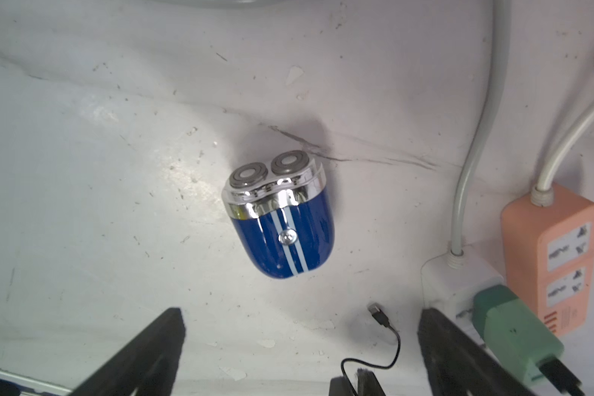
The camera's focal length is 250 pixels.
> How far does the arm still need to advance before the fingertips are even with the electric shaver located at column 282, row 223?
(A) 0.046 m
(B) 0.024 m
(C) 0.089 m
A
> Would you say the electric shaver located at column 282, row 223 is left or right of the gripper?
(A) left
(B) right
A
